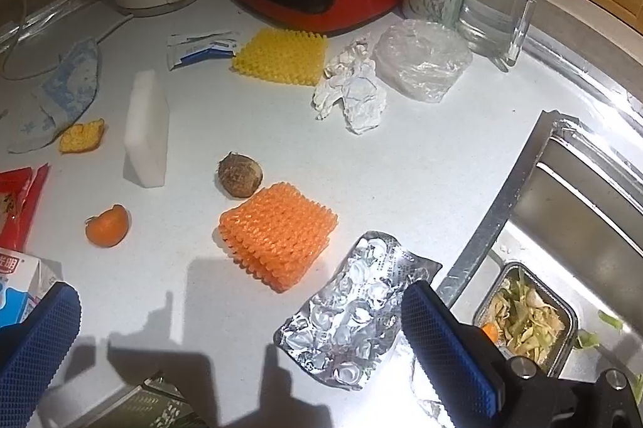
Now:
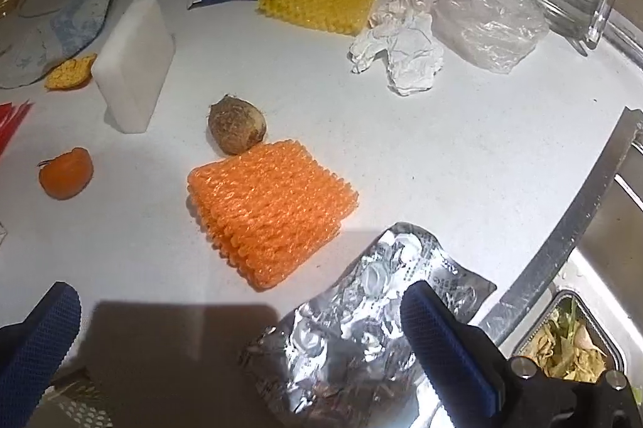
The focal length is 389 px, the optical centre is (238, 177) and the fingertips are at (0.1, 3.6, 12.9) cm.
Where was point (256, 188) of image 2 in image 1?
[272, 222]
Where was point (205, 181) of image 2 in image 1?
[235, 222]
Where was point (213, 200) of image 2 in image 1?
[245, 235]
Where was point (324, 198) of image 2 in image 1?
[315, 222]
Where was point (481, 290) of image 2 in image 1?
[432, 269]
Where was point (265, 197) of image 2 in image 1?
[279, 228]
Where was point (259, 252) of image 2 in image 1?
[281, 266]
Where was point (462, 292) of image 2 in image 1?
[419, 272]
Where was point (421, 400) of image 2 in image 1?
[404, 348]
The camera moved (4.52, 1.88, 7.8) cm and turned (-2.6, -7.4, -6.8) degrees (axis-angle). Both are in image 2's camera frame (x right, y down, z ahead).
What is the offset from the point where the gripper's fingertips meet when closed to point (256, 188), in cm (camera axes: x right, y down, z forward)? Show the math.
Same point in image 1: (272, 222)
Lens distortion: small
With the camera's turn undone = (272, 222) rotated by (2.6, 7.4, 6.8) degrees = (318, 212)
Disparity in x = 318 − 256 = 62 px
Pixels from centre = 318 − 238 = 80 px
Depth = (focal length × move right − pixels from centre × move ahead) ÷ disparity = (389 × 4.52 − 80 × 7.8) ÷ 62 = (1758.28 − 624) ÷ 62 = 1134.28 ÷ 62 = 18.3 cm
Right of the camera = (x − centre x) × depth ÷ focal length = (256 − 238) × 18.3 ÷ 389 = 0.8 cm
Down from the camera = (y − centre y) × depth ÷ focal length = (188 − 177) × 18.3 ÷ 389 = 0.5 cm
From the fingertips = (right, down, depth) − fingertips = (0.8, 0.5, 18.3) − (0.1, 3.6, 12.9) = (0.7, -3.1, 5.4) cm
Between the fingers? no
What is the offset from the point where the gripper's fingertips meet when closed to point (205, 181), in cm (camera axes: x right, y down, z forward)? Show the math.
Same point in image 1: (235, 222)
Lens distortion: small
With the camera's turn undone = (235, 222) rotated by (2.6, 7.4, 6.8) degrees = (281, 207)
Disparity in x = 281 − 205 = 76 px
Pixels from centre = 281 − 238 = 43 px
Depth = (focal length × move right − pixels from centre × move ahead) ÷ disparity = (389 × 4.52 − 43 × 7.8) ÷ 76 = (1758.28 − 335.4) ÷ 76 = 1422.88 ÷ 76 = 18.7 cm
Right of the camera = (x − centre x) × depth ÷ focal length = (205 − 238) × 18.7 ÷ 389 = -1.6 cm
Down from the camera = (y − centre y) × depth ÷ focal length = (181 − 177) × 18.7 ÷ 389 = 0.2 cm
From the fingertips = (right, down, depth) − fingertips = (-1.6, 0.2, 18.7) − (0.1, 3.6, 12.9) = (-1.7, -3.4, 5.8) cm
Between the fingers? no
